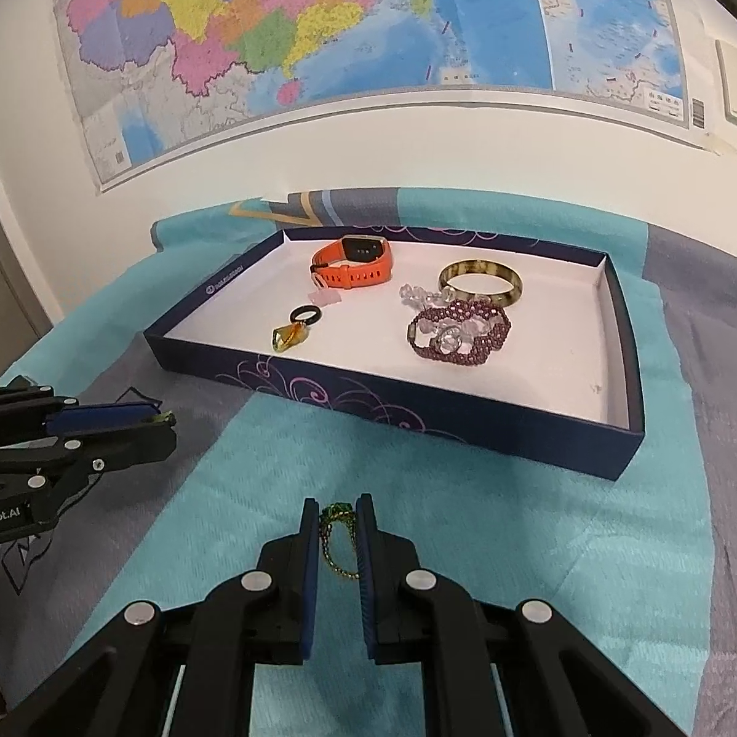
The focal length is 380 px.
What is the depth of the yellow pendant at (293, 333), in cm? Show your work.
True span ~ 2.5 cm
Edge pixels: (272, 343), (307, 327)
Apparent span = sqrt((307 - 272)**2 + (343 - 327)**2) = 38 px
Distance from the camera = focal length * true span / apparent span = 380 * 2.5 / 38 = 25.0 cm
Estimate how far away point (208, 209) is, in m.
0.471
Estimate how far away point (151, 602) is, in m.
0.069
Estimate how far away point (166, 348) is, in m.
0.237
